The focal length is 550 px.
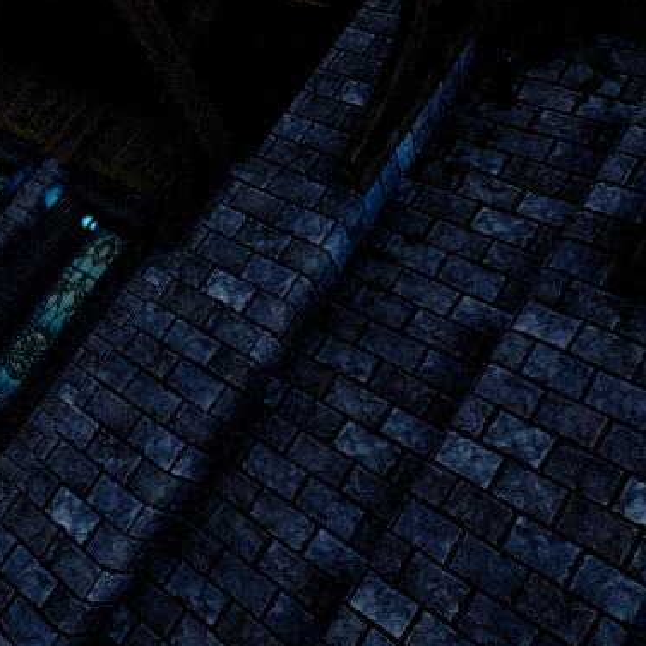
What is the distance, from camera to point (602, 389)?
2432 mm

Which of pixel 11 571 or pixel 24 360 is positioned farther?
pixel 24 360

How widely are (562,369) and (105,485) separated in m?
2.38

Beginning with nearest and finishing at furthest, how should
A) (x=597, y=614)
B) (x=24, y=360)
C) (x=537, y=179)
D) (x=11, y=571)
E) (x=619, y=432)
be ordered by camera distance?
(x=597, y=614) → (x=619, y=432) → (x=11, y=571) → (x=537, y=179) → (x=24, y=360)

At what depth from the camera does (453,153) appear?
11.6 ft

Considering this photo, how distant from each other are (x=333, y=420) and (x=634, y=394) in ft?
4.78

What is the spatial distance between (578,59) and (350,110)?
1.46 meters

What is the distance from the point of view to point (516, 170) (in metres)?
3.38

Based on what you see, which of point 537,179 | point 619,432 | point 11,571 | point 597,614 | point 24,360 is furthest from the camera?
point 24,360

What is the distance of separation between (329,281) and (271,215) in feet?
1.72

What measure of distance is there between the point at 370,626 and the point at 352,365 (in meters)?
1.36

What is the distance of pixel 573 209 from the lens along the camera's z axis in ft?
10.4

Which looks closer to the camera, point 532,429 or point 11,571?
point 532,429

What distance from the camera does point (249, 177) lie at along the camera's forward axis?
3513 mm

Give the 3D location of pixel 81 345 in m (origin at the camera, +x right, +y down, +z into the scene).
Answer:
(-3.45, 0.34, 7.80)

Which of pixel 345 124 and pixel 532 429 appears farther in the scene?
pixel 345 124

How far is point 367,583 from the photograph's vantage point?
7.61 feet

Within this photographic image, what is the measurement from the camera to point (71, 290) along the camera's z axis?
339 inches

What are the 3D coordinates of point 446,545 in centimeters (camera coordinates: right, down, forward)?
(54, 98, 231)

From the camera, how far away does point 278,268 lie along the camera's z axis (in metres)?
3.16

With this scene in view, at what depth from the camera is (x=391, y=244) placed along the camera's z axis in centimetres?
338

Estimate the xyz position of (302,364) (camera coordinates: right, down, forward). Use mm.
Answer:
(-122, 250, 3189)

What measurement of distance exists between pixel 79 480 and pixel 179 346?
90 cm
